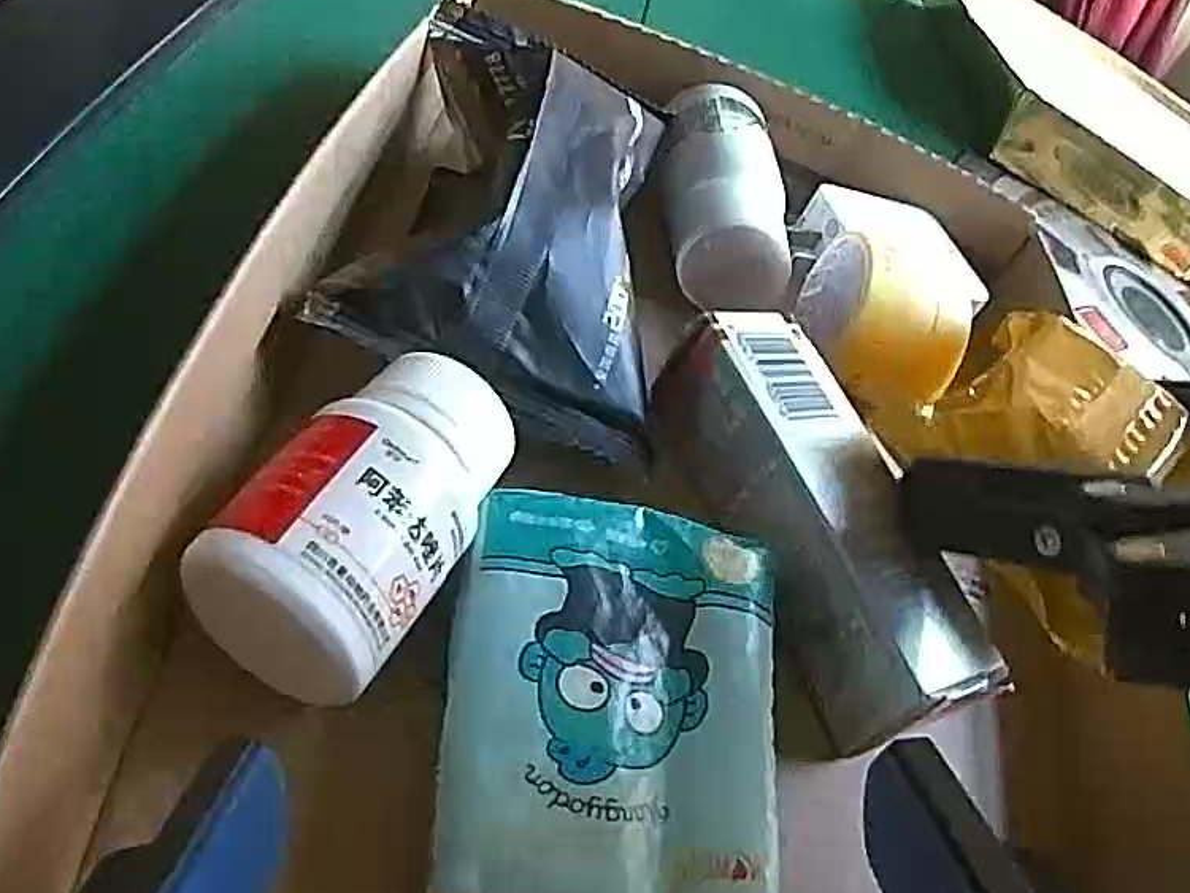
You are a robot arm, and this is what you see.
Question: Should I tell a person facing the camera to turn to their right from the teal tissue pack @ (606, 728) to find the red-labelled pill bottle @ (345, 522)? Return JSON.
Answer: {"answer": "yes"}

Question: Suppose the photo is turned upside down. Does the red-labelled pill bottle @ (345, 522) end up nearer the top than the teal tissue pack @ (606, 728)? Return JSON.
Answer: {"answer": "no"}

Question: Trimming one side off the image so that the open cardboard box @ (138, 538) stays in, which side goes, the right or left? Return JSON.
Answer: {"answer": "right"}

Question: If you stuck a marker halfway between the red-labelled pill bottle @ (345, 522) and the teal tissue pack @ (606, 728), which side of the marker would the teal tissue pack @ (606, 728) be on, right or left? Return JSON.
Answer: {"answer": "right"}

